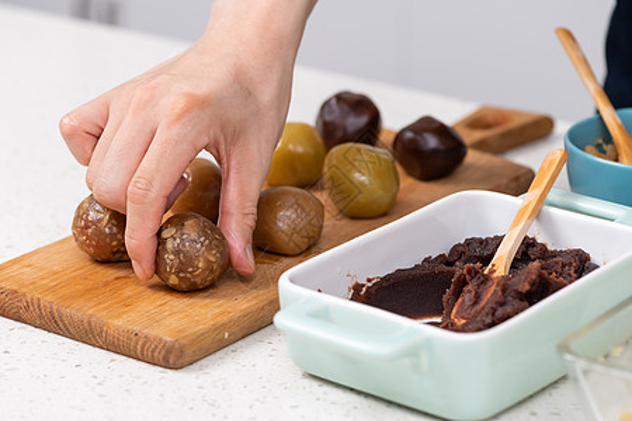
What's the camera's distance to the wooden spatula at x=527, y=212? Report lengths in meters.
0.797 meters

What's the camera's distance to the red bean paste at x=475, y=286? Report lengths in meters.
0.743 meters

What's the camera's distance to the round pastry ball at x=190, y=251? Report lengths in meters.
0.807 meters

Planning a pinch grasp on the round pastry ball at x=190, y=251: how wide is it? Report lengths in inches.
1.5 inches

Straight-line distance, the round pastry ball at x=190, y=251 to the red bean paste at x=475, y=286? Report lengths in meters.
0.161 meters

